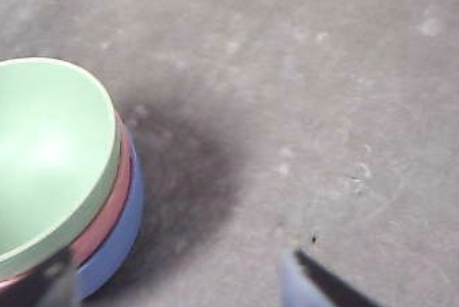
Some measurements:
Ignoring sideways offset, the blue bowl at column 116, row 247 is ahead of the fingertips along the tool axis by 0.188 metres.
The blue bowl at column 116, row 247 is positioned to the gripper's left.
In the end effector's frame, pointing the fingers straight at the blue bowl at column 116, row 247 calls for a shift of 0.035 metres to the left and 0.109 metres down.
